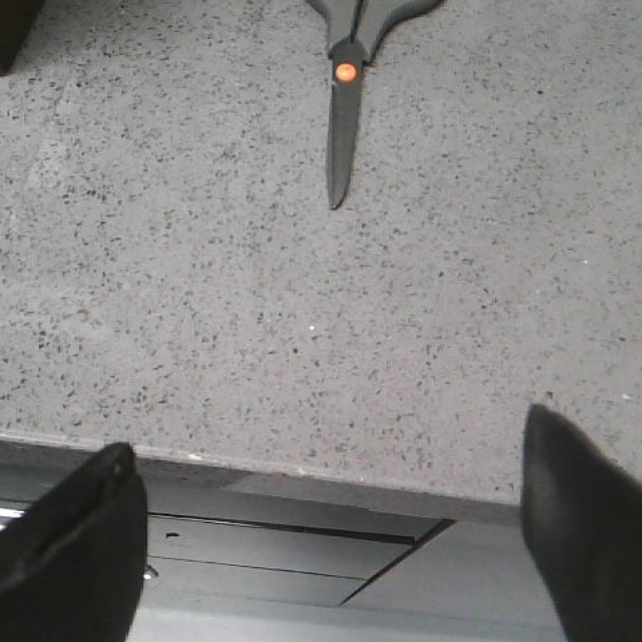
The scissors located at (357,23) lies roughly 29.8 centimetres from the fingertips.
